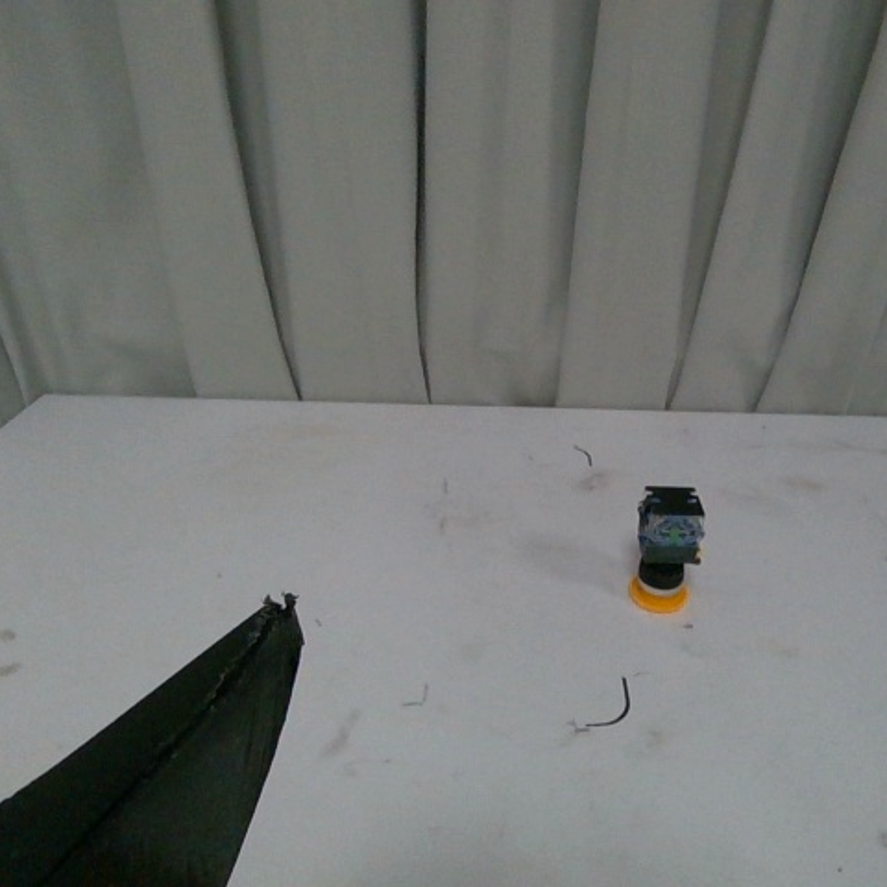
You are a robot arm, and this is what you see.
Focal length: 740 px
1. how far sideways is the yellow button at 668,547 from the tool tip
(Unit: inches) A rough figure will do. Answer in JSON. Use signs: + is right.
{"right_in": 3}
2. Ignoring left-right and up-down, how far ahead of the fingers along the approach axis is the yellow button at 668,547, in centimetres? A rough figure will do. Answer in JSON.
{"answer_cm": 28}
